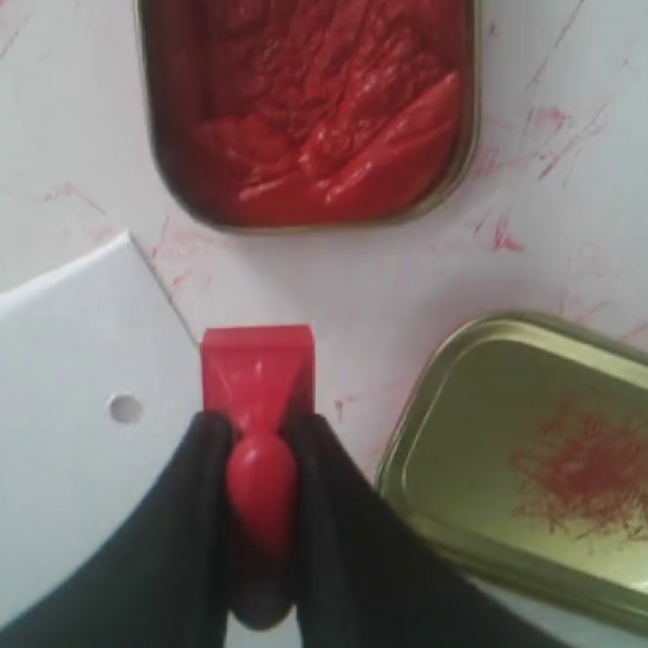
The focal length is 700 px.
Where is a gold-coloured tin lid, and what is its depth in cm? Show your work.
Location: (565, 478)
Endpoints: (532, 594), (623, 346)
Apparent span = √((623 − 532)² + (594 − 346)²) = 264 px
Real span ≈ 8.3 cm
Depth = focal length × real span / apparent span = 700 × 8.3 / 264 = 22.0 cm
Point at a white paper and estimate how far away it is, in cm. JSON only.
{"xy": [30, 473], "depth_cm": 22.1}
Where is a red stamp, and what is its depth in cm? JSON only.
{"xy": [256, 390], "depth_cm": 11.6}
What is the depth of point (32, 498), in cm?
22.2
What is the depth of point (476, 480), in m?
0.22
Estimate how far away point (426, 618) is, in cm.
6.9
